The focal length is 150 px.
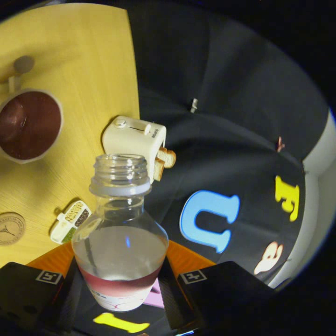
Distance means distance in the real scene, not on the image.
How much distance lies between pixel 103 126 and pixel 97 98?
10.0 centimetres

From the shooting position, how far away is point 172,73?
77.3 centimetres

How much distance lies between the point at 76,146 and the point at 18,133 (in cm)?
18.8

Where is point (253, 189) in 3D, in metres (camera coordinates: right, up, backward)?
(0.520, -0.129, -0.795)

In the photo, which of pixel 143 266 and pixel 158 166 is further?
pixel 158 166

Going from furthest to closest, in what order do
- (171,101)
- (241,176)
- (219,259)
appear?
(171,101) > (241,176) > (219,259)

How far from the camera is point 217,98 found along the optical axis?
86.0 cm

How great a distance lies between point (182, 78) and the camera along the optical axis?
31.35 inches

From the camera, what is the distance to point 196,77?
76.9 centimetres

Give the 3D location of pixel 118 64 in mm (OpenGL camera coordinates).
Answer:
(-115, 361, -339)

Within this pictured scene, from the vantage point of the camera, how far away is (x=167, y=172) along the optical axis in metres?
0.764

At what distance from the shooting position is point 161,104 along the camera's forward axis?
973mm

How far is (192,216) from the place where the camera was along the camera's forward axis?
660mm

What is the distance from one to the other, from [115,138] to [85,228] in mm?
333

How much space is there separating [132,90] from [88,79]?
0.250m

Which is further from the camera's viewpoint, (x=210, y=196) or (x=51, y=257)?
(x=210, y=196)

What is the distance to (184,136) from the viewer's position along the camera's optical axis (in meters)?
0.916

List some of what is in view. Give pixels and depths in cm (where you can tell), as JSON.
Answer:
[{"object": "filled cup", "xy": [26, 125]}, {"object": "uncapped clear bottle", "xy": [119, 233]}, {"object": "coaster", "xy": [6, 229], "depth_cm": 13.2}]
